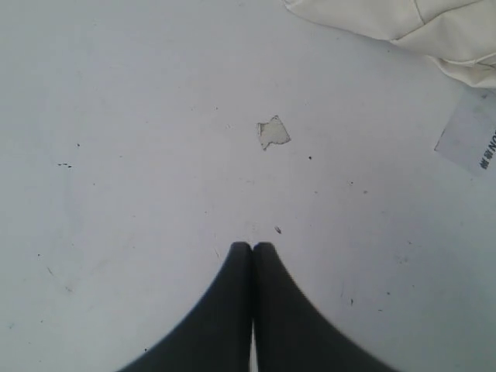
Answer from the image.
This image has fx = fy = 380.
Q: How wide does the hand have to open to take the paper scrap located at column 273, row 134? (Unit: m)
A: 0.020 m.
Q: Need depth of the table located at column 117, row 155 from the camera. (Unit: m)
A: 0.253 m.
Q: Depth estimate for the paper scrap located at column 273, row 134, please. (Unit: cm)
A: 26.0 cm.
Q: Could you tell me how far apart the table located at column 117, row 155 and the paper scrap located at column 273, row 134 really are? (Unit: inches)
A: 4.1 in.
